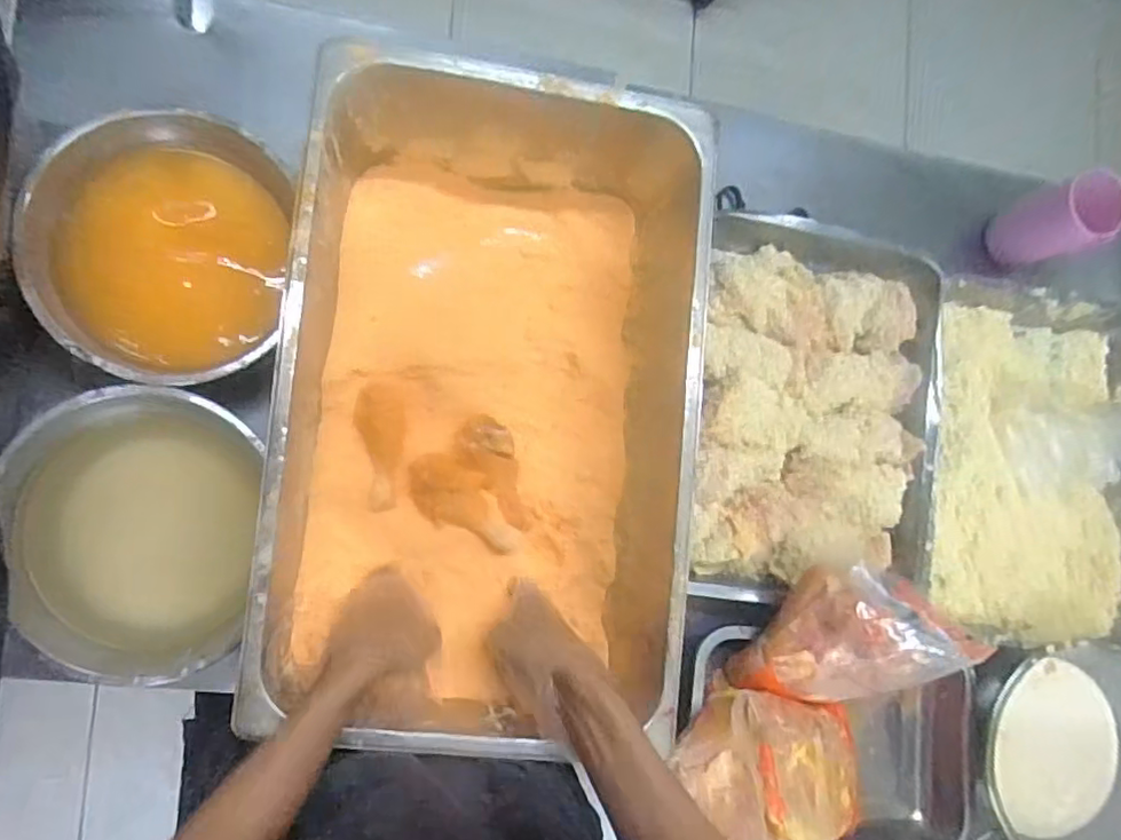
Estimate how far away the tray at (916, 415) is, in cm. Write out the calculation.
Opposite edges: (721, 213), (926, 589)
Actual size ≈ 43.9 cm
Apparent size = √((926 − 721)² + (589 − 213)²) = 428 px
Focal length ≈ 680 px
Distance = focal length × actual size / apparent size = 680 × 43.9 / 428 = 69.7 cm
